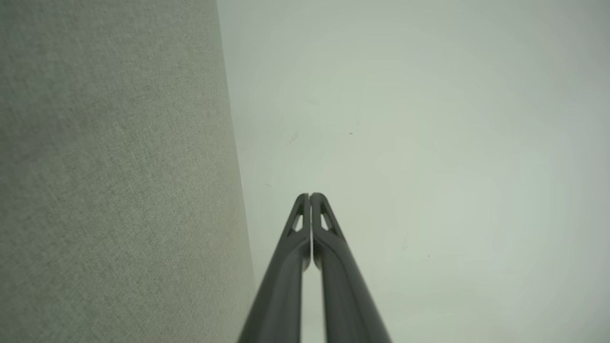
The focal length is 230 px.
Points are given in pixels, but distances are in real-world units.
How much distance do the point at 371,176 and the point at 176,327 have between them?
2.113 ft

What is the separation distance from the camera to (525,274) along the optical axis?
95.1cm

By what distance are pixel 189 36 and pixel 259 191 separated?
1.856ft

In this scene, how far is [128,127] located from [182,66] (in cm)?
9.8

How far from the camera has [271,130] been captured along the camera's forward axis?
2.182ft

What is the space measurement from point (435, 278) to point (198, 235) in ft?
3.45

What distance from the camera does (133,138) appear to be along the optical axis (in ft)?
0.51

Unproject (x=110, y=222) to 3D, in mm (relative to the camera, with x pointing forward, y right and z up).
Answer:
(138, -120, -25)

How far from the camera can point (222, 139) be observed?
32.3 cm

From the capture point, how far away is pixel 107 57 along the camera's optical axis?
13.5 cm

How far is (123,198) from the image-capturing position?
0.483 ft

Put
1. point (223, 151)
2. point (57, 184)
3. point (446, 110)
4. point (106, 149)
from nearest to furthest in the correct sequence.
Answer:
1. point (57, 184)
2. point (106, 149)
3. point (223, 151)
4. point (446, 110)

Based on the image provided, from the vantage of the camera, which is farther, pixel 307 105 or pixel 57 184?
pixel 307 105

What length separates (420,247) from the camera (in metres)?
0.89

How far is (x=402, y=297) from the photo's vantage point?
1044mm

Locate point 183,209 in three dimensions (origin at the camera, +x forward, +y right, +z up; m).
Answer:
(0.216, -0.116, -0.027)

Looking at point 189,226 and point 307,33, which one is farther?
point 307,33

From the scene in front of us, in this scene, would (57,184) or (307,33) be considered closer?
(57,184)

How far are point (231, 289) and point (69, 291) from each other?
25.9 cm

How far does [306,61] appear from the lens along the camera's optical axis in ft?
1.90

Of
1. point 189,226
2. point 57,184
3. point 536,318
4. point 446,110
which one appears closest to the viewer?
point 57,184

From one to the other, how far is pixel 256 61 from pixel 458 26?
0.49 meters

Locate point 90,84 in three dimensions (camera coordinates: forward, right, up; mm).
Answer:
(124, -121, 54)
